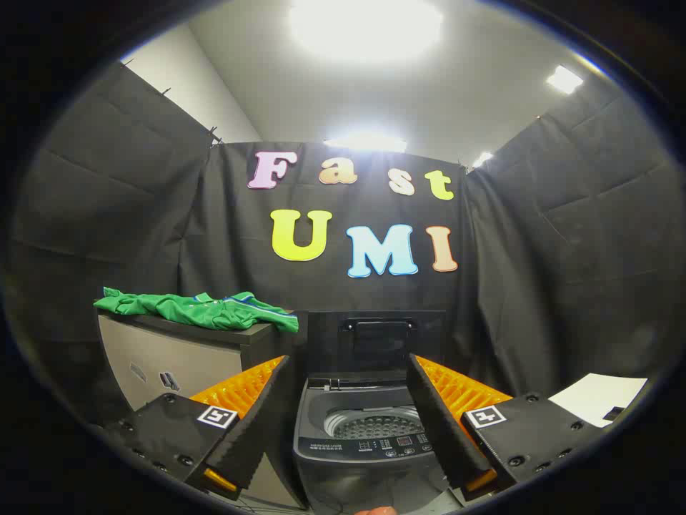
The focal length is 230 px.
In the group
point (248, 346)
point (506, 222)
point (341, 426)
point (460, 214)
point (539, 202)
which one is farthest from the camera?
point (460, 214)

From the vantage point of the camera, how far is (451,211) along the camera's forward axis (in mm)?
1333

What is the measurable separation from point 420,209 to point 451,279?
50.0 cm

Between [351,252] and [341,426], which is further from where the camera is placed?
[351,252]

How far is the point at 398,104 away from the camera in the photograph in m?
1.916

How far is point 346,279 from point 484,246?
79.9 cm

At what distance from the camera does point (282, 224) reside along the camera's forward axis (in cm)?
120.1

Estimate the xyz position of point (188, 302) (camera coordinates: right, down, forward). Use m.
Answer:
(-0.332, 0.104, 0.413)

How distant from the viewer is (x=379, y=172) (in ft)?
4.424

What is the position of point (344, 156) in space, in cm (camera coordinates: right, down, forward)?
(0.4, -75.1, 138.6)

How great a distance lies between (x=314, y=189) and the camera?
1.294 meters

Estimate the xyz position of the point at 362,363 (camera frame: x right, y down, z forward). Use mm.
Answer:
(47, 302, 530)

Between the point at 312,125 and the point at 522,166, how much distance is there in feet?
7.707

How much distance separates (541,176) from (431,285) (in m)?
0.899

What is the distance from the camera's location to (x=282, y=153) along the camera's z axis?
1326 mm

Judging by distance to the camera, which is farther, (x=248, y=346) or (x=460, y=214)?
(x=460, y=214)

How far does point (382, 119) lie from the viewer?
2210 mm

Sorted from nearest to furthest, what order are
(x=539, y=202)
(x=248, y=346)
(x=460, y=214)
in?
(x=248, y=346)
(x=539, y=202)
(x=460, y=214)

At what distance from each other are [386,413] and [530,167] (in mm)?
1340

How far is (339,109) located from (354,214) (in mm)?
1796

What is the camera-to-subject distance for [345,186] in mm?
1316

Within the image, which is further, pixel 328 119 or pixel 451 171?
pixel 328 119

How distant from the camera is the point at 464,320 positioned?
116.6cm
